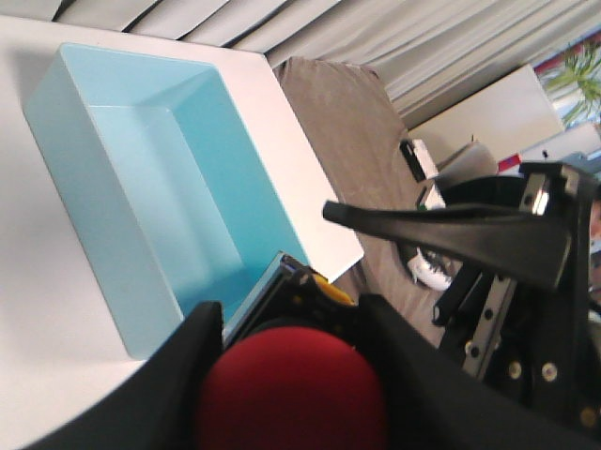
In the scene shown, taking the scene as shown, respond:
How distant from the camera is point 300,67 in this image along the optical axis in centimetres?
112.3

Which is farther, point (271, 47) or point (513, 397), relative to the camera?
point (271, 47)

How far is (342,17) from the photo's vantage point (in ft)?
3.33

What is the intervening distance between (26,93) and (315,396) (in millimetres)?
542

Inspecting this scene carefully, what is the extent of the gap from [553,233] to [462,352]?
0.07 metres

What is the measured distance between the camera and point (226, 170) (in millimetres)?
655

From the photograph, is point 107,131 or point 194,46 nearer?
point 107,131

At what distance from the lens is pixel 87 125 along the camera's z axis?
437 mm

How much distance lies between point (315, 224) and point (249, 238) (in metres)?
0.25

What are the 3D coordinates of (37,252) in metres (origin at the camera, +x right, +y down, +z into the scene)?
(-0.252, 0.046, 0.444)

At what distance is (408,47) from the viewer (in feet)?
4.77

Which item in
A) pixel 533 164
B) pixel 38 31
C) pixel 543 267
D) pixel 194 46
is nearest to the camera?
pixel 543 267

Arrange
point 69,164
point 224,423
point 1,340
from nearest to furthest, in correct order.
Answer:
point 224,423
point 1,340
point 69,164

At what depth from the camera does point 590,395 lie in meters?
0.15

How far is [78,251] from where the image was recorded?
47.6cm

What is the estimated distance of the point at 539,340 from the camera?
0.17 meters

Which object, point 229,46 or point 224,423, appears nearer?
point 224,423

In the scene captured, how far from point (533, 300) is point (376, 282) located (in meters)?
0.87

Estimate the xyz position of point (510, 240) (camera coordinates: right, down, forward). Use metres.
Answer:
(0.071, 0.012, 0.157)

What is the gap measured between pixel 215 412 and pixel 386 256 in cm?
105.2

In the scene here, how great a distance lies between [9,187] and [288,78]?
27.66 inches

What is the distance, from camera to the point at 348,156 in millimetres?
1153

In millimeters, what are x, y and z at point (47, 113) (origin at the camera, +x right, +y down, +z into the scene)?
(-255, -91, 468)
